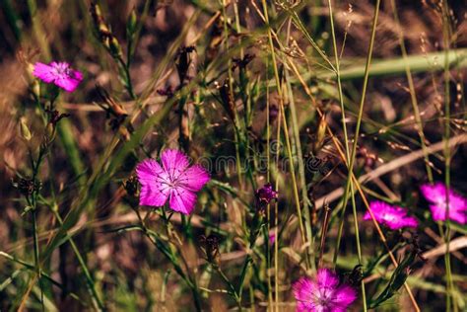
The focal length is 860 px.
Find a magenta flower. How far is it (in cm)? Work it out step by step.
Pixel: (170, 182)
Endpoints: (138, 178), (203, 186)
Apparent span = sqrt((203 - 138)^2 + (186 - 178)^2) = 65 px
Actual span: about 2.4 cm
Depth = focal length * actual span / apparent span = 860 * 2.4 / 65 = 31.8 cm
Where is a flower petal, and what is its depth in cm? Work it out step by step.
Pixel: (151, 184)
Endpoints: (146, 159), (156, 205)
Apparent span = sqrt((156 - 146)^2 + (205 - 159)^2) = 47 px
Actual span: about 1.7 cm
Depth = focal length * actual span / apparent span = 860 * 1.7 / 47 = 31.1 cm
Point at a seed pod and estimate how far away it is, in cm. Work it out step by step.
Pixel: (228, 100)
Endpoints: (224, 81), (233, 120)
Apparent span = sqrt((233 - 224)^2 + (120 - 81)^2) = 40 px
Actual span: about 1.5 cm
Depth = focal length * actual span / apparent span = 860 * 1.5 / 40 = 32.2 cm
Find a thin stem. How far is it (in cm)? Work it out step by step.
Pixel: (84, 269)
Endpoints: (53, 208), (101, 310)
Apparent span = sqrt((101 - 53)^2 + (310 - 208)^2) = 113 px
Actual span: about 4.8 cm
Depth = focal length * actual span / apparent span = 860 * 4.8 / 113 = 36.5 cm
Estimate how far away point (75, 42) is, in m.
0.49
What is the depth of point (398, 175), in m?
0.48
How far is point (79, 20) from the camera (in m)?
0.49
